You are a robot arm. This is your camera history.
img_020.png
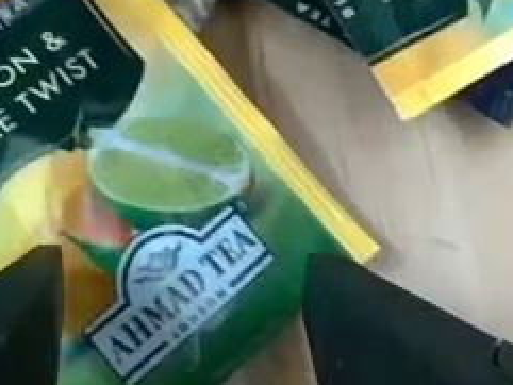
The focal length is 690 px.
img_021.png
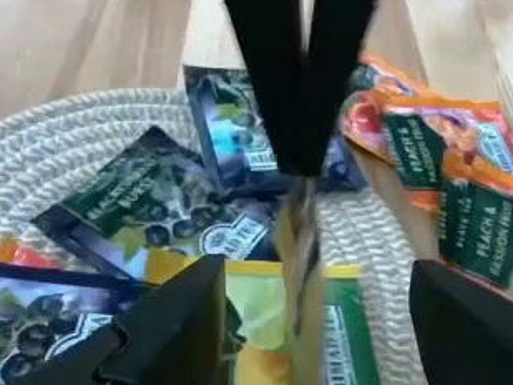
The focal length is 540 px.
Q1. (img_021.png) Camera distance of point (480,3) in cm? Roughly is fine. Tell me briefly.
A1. Point (480,3) sits about 35 centimetres away.

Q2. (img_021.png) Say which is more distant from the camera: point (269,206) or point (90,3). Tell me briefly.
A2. Looks like point (90,3).

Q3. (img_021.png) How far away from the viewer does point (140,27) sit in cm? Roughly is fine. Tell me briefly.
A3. Its depth is about 29 centimetres.

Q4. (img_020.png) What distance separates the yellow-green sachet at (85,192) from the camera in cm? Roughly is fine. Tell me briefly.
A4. It's roughly 12 centimetres from the lens.

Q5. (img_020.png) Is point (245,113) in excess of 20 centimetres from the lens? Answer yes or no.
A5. No.

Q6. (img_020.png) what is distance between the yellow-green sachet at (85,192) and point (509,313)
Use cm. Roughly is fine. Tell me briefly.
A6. 8 centimetres

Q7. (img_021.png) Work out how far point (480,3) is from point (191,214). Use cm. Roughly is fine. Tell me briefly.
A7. Looks like 27 centimetres.

